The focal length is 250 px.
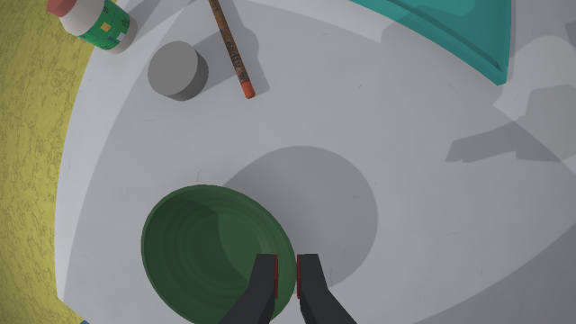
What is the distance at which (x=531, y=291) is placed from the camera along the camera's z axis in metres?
0.197

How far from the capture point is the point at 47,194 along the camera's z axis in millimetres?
1168

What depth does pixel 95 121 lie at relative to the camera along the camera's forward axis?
20.6 cm

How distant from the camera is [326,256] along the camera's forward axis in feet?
0.667

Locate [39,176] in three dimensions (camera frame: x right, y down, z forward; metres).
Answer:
(-1.767, 0.105, 1.166)

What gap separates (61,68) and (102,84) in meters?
1.710

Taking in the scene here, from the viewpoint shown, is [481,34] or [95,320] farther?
[95,320]

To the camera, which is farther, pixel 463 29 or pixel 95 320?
pixel 95 320

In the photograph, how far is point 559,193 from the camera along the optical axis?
0.191 meters

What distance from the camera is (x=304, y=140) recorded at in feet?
0.657

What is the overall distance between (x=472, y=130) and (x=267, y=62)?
0.199m

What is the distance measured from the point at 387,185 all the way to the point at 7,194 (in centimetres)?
273.4

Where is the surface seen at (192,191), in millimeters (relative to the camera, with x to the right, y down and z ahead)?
(-68, 21, 170)

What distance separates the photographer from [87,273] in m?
0.215

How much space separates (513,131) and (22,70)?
2.711 metres

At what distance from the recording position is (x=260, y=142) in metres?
0.201
